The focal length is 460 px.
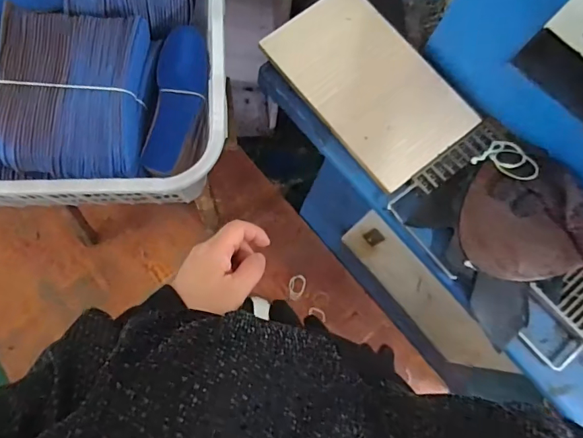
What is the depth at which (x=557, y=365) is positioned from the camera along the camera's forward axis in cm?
65.3

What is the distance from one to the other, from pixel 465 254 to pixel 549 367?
0.539ft

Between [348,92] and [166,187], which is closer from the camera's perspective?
[166,187]

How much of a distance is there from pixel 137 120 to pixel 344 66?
0.33 m

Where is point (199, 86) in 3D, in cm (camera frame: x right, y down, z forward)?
(-15.4, -22.0, 72.0)

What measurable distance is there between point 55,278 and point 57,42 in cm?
76.9

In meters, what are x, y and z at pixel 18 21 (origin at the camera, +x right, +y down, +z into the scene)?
(-0.412, -0.298, 0.608)

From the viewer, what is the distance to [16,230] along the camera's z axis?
1.23 metres

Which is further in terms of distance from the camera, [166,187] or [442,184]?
[442,184]

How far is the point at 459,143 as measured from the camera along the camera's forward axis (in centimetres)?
69.3

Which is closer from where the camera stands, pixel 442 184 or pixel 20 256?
pixel 442 184

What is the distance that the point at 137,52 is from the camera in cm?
63.8

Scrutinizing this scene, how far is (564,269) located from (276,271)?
0.76 metres

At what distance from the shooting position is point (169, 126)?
682mm

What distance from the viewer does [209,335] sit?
0.24 m

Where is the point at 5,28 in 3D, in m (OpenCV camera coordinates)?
(-0.430, -0.285, 0.604)

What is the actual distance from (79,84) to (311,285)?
0.85 metres

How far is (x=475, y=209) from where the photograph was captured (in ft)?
2.19

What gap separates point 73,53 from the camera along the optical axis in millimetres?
614

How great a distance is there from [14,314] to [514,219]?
4.079ft

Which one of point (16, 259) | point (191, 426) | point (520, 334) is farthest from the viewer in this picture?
point (16, 259)

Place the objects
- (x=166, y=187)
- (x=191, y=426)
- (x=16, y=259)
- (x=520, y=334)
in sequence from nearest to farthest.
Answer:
(x=191, y=426) < (x=166, y=187) < (x=520, y=334) < (x=16, y=259)

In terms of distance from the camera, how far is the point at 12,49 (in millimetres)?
589
